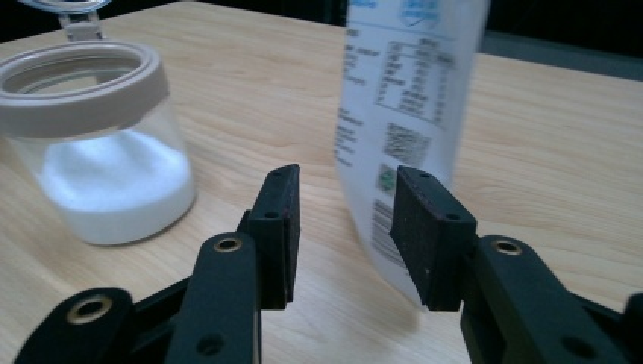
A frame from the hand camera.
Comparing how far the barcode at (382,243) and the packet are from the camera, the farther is the barcode.
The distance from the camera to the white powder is seventeen centimetres.
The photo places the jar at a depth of fourteen centimetres.
